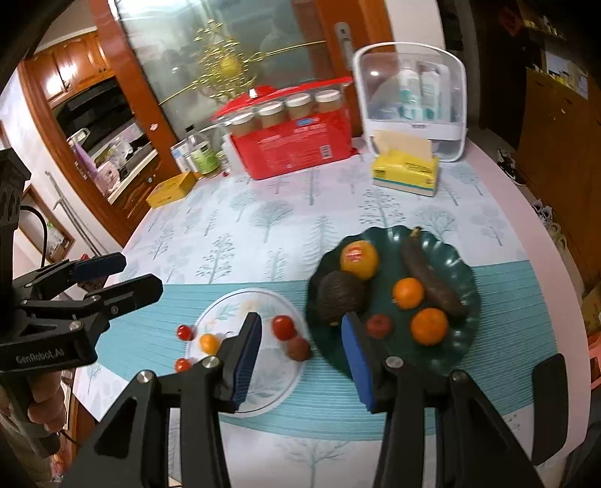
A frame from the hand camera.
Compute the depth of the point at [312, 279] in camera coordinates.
32.1cm
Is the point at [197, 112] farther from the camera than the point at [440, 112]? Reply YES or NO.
YES
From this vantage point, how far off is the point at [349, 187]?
47.6cm
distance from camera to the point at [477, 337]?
22.5cm
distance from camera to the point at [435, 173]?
37.0cm
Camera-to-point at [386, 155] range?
40.6cm
